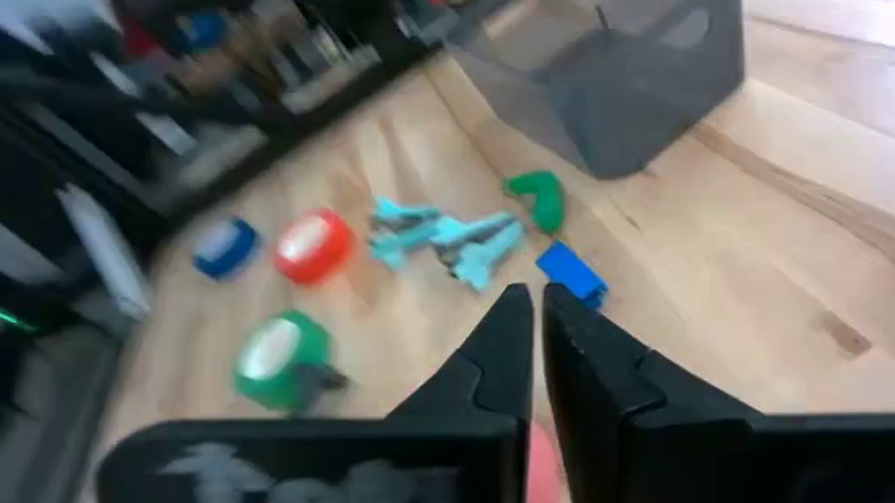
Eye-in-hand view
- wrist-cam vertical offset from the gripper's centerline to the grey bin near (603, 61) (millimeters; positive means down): -41
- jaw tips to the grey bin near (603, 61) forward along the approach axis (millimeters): 185
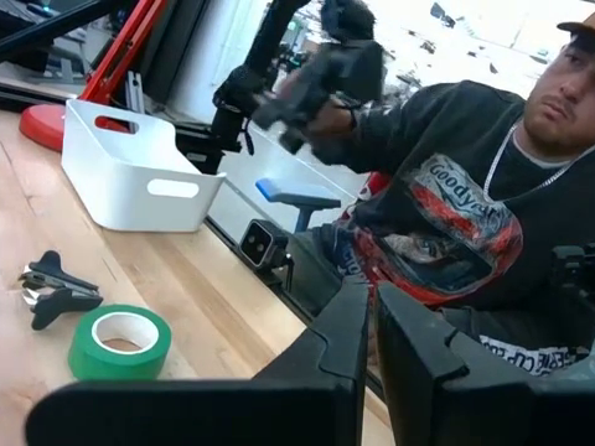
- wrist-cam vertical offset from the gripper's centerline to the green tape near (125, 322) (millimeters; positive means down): 112
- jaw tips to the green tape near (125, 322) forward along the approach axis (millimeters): 157
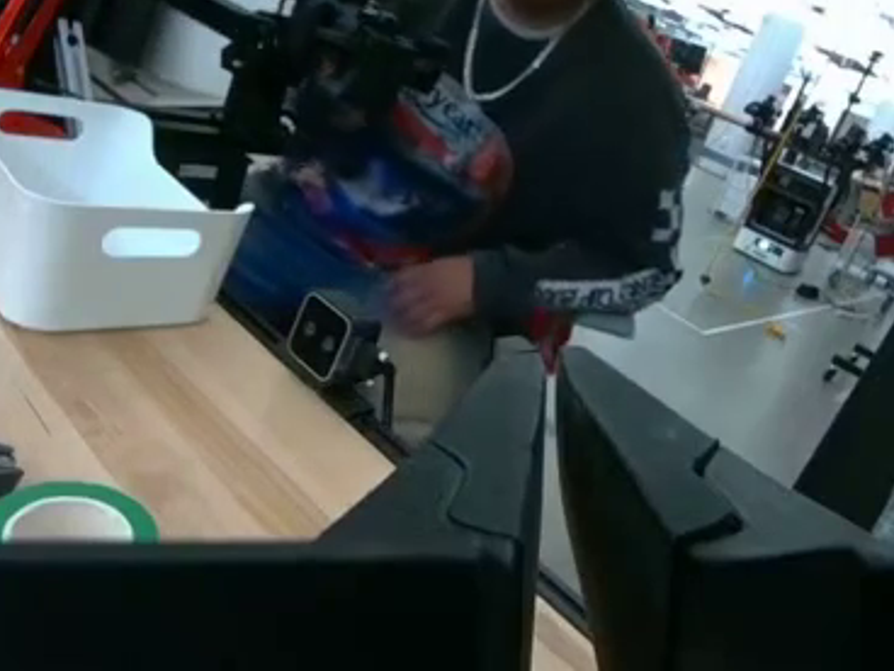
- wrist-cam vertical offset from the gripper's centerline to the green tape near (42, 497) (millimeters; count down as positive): 135
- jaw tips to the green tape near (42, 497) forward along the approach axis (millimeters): 147
